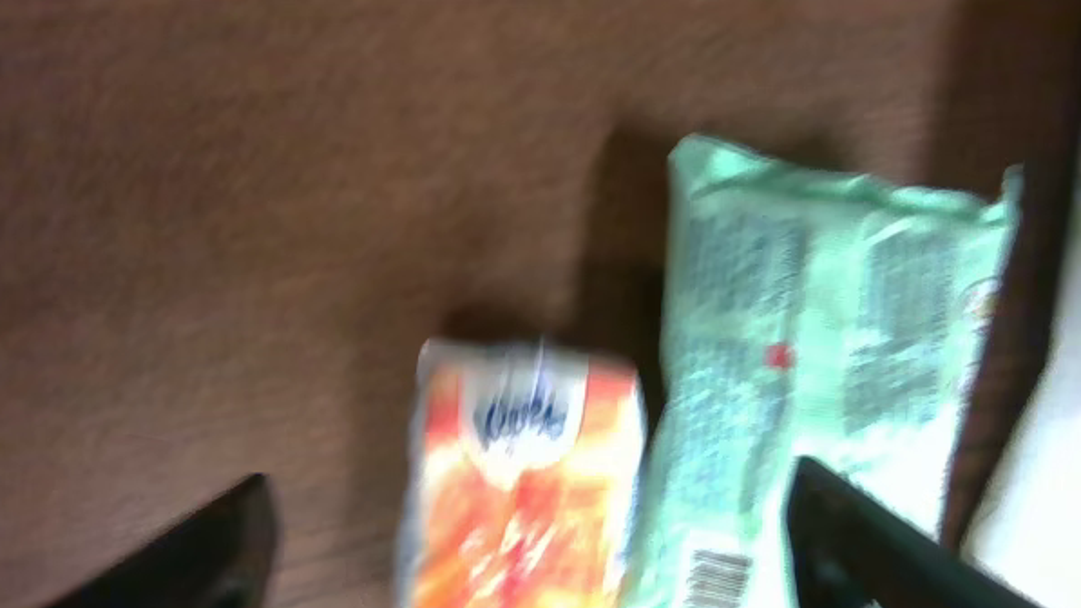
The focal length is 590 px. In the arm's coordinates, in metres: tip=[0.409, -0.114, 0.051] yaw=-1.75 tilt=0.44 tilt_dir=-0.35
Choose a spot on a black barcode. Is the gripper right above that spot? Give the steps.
Black barcode: pixel (716, 574)
Where the gripper would land: (502, 455)
Gap right in the image ≈ 0.050 m
Gap up in the image ≈ -0.031 m
Image right, in the arm's axes = (cos(yaw), sin(yaw)) = (cos(-1.75), sin(-1.75)) = (-0.178, -0.984)
Image up, in the arm's axes = (-sin(yaw), cos(yaw)) = (0.984, -0.178)
Move = gap right × image right + gap up × image up = 0.050 × (-0.178, -0.984) + (-0.031) × (0.984, -0.178) = (-0.039, -0.044) m
New position = tip + move = (0.409, -0.114) + (-0.039, -0.044) = (0.370, -0.158) m
Distance to move = √((-0.039)² + (-0.044)²) = 0.059 m
Lined up (within 0.02 m)? 0.059 ≥ 0.02, so no
